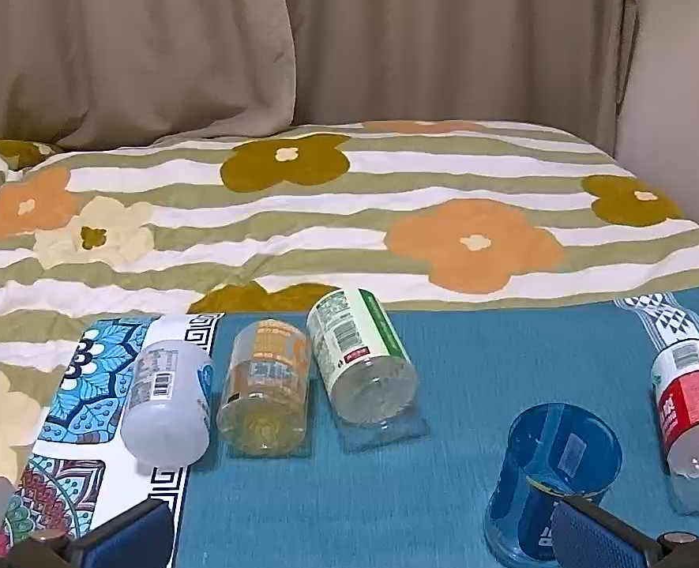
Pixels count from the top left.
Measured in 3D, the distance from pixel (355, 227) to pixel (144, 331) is 554 millimeters.
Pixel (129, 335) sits 504 millimeters from the camera.
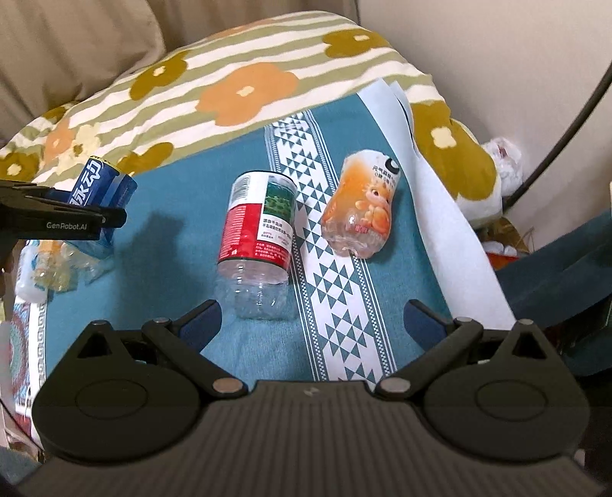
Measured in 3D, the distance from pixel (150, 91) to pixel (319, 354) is 1010 millimeters.
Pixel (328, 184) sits 309 millimeters from the camera.
